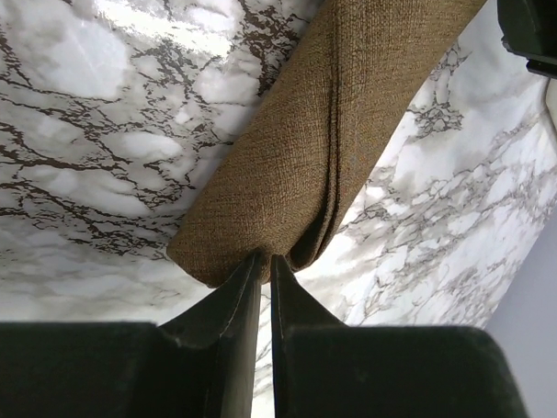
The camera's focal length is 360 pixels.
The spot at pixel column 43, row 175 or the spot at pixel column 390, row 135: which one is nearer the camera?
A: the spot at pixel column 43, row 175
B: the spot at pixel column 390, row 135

A

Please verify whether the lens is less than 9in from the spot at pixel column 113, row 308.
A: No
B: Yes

B

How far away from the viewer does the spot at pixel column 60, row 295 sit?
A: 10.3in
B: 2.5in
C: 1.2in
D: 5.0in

D

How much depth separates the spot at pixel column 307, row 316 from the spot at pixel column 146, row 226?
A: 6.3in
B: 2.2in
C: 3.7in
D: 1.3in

B

